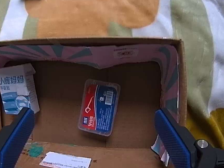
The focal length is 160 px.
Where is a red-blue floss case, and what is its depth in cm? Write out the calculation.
Position in the image: (99, 107)
Edges: (94, 134), (103, 81)
Size in the image = sqrt((103 - 94)^2 + (134 - 81)^2) = 54 px
Physical size: about 7.6 cm
Distance from the camera = focal length * physical size / size in the image = 160 * 7.6 / 54 = 22.5 cm
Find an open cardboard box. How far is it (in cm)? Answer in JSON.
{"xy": [77, 40], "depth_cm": 16.4}
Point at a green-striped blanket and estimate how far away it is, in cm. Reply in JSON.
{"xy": [209, 18], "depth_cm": 21.1}
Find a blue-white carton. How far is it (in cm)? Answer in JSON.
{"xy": [16, 92], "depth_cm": 23.6}
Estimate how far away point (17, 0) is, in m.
0.30
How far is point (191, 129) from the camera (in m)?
0.20
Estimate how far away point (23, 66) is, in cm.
23.6
